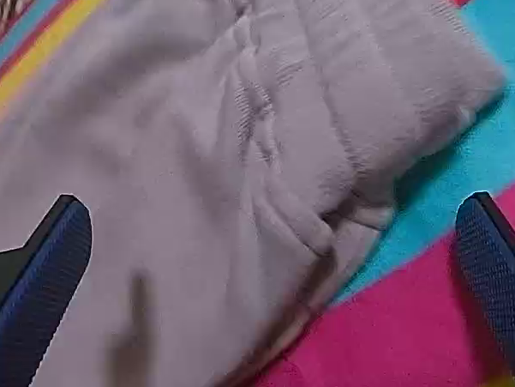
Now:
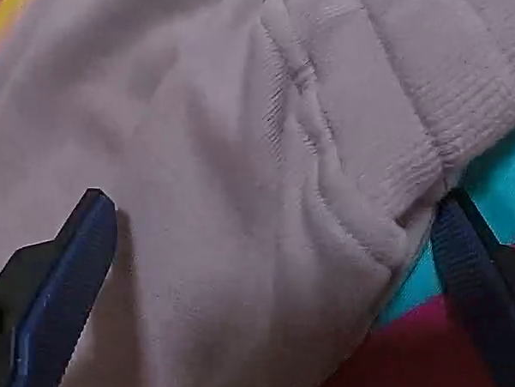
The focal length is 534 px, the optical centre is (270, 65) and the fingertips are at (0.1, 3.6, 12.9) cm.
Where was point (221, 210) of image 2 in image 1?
[195, 210]
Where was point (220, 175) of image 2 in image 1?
[196, 184]
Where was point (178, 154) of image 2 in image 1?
[165, 170]
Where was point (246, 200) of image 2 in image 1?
[214, 202]
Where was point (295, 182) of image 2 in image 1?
[250, 187]
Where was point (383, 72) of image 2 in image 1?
[320, 106]
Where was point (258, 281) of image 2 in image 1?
[219, 264]
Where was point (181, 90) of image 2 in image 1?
[171, 119]
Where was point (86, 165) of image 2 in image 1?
[90, 182]
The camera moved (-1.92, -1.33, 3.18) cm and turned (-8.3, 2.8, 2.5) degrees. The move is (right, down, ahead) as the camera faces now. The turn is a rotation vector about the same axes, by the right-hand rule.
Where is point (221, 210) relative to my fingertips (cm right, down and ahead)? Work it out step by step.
Match in image 1: (195, 210)
Lens distortion: small
Corrected for the turn = (195, 210) rotated by (8.3, -2.8, -2.5) degrees = (175, 134)
Parallax in y = 134 - 210 = -76 px
Pixels from centre = 134 - 65 = 69 px
Depth = (focal length * move down - pixels from centre * move ahead) / parallax = (534 * (-1.33) - 69 * 3.18) / (-76) = (-710.22 - 219.42) / (-76) = -929.64 / (-76) = 12.2 cm
Right of the camera = (x - centre x) * depth / focal length = (221 - 270) * 12.2 / 534 = -1.1 cm
Down from the camera = (y - centre y) * depth / focal length = (210 - 65) * 12.2 / 534 = 3.3 cm
From the fingertips = (right, down, depth) - fingertips = (-1.1, 3.3, 12.2) - (0.1, 3.6, 12.9) = (-1.2, -0.3, -0.7) cm
Between the fingers? yes
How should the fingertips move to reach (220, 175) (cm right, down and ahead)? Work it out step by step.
Match in image 1: (196, 184)
Lens distortion: small
Corrected for the turn = (196, 184) rotated by (8.3, -2.8, -2.5) degrees = (175, 109)
Parallax in y = 109 - 175 = -66 px
Pixels from centre = 109 - 65 = 44 px
Depth = (focal length * move down - pixels from centre * move ahead) / parallax = (534 * (-1.33) - 44 * 3.18) / (-66) = (-710.22 - 139.92) / (-66) = -850.14 / (-66) = 12.9 cm
Right of the camera = (x - centre x) * depth / focal length = (220 - 270) * 12.9 / 534 = -1.2 cm
Down from the camera = (y - centre y) * depth / focal length = (175 - 65) * 12.9 / 534 = 2.7 cm
From the fingertips = (right, down, depth) - fingertips = (-1.2, 2.7, 12.9) - (0.1, 3.6, 12.9) = (-1.3, -0.9, 0.0) cm
Between the fingers? yes
